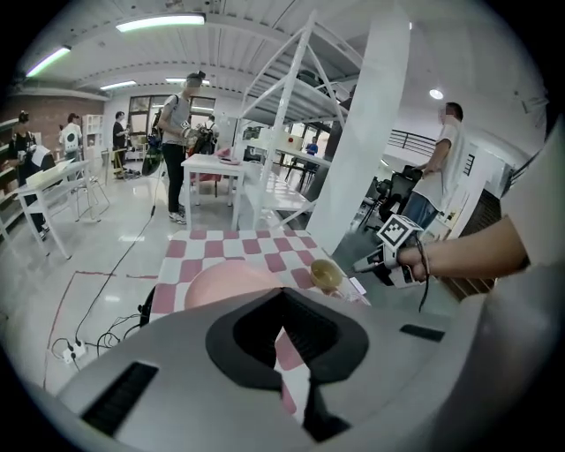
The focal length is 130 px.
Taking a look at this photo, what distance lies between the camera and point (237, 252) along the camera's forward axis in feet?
1.48

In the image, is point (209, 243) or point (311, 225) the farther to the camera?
point (311, 225)

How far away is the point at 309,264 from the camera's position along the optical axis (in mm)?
492

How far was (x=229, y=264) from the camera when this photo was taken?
368mm

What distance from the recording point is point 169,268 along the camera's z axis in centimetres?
31.0

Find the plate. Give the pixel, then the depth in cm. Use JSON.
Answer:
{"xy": [231, 282], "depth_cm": 34.3}

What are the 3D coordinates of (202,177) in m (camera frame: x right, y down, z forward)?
(-1.277, -0.758, 1.988)

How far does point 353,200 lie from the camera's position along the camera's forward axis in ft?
2.82

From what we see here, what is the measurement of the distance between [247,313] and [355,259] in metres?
1.46

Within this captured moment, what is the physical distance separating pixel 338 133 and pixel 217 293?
5.266 ft

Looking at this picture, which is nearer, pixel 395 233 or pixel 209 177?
pixel 395 233

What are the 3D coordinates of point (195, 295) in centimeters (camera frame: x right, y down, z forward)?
(-20.1, 17.4, 26.6)

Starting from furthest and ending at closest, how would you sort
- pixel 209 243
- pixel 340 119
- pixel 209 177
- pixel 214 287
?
pixel 209 177, pixel 340 119, pixel 209 243, pixel 214 287

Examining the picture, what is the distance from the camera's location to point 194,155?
135.0 cm

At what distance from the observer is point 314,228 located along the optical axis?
1.03 metres

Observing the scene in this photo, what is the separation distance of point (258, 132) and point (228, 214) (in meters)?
1.21

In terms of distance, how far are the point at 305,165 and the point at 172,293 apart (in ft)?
12.68

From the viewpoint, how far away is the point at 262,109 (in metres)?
1.22
